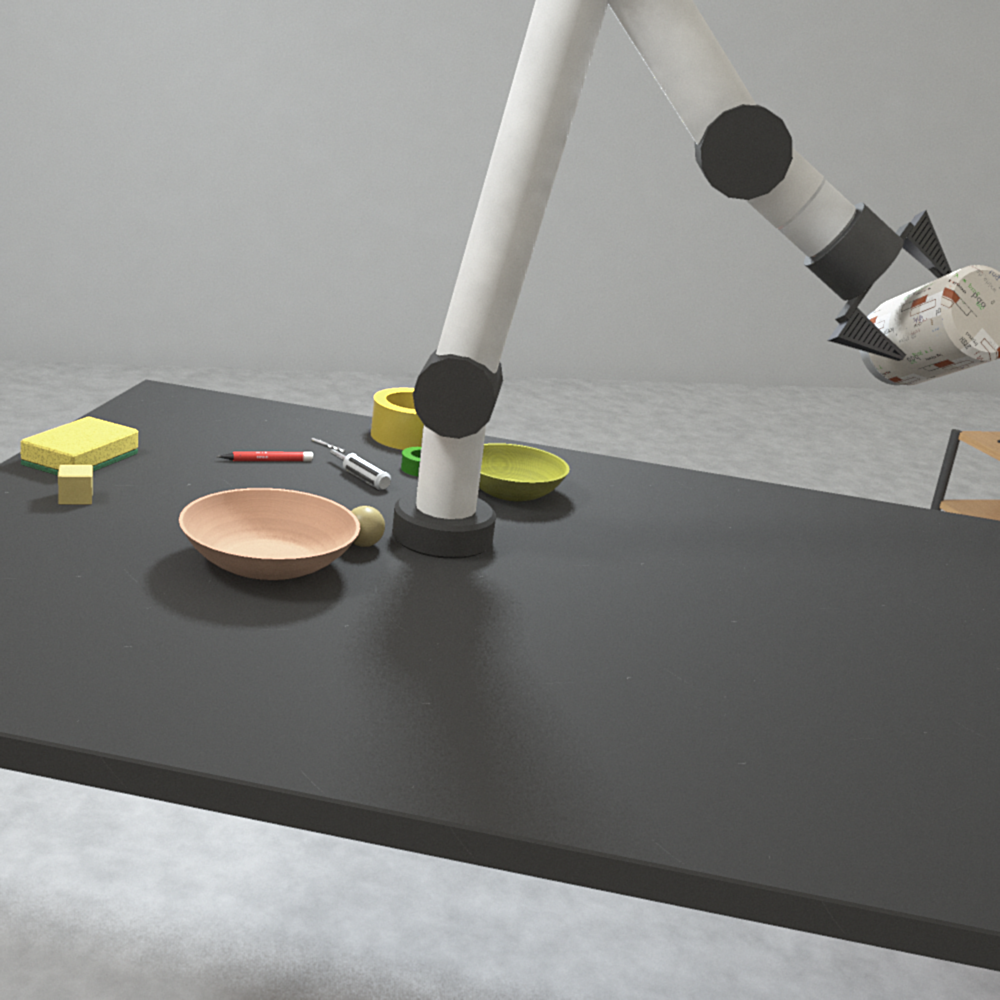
What's the camera's distance to the jar located at (940, 327) (centimeters)?
Answer:
approximately 103.2 centimetres
So how far away from us is the ball located at (368, 526) in this picture (centimeters)?
Answer:
approximately 115.4 centimetres
Can you tell how far point (566, 852) is from the camera (centimeters)?
Answer:
approximately 77.8 centimetres
Between point (277, 494) and point (582, 24), what's closest to the camera?
Answer:
point (582, 24)
The cube located at (75, 485) — depth (centimeters)?
Answer:
approximately 117.9 centimetres
